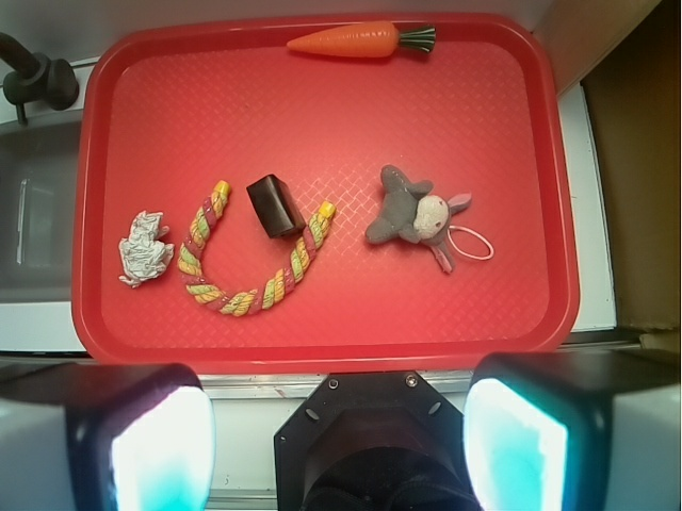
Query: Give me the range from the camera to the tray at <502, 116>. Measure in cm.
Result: The tray at <502, 116> sits about 30.4 centimetres away.
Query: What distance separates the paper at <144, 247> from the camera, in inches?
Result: Around 11.2 inches.
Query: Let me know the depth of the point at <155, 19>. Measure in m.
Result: Around 0.305 metres.
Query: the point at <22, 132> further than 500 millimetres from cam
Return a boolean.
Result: False
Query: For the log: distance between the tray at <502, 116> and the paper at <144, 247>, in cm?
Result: Around 32.9 centimetres, point to point.
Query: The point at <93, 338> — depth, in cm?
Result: About 28.8 centimetres.
